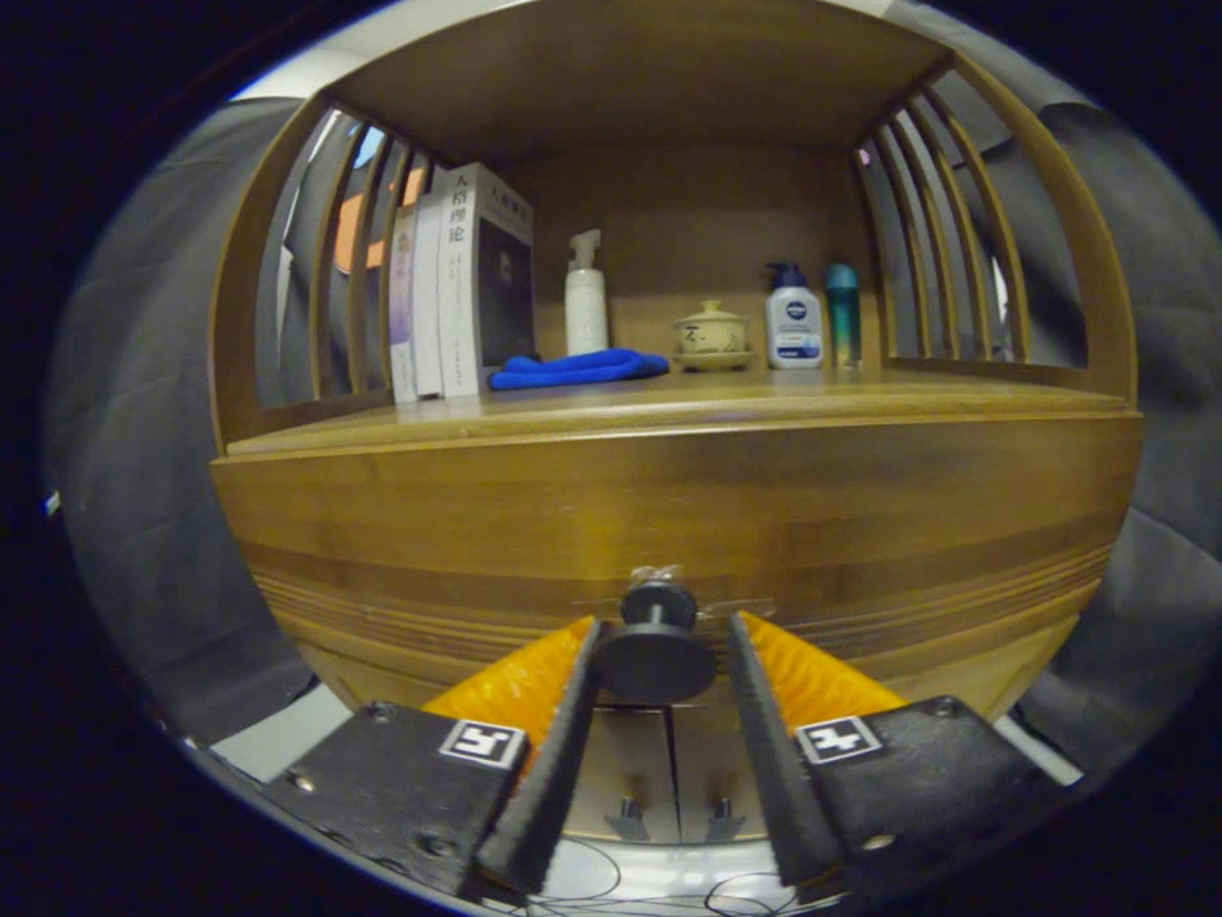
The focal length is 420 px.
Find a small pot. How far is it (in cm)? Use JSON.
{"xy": [710, 331], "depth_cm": 39.0}
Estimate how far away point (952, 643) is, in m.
0.141
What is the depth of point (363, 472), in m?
0.133
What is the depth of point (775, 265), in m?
0.421
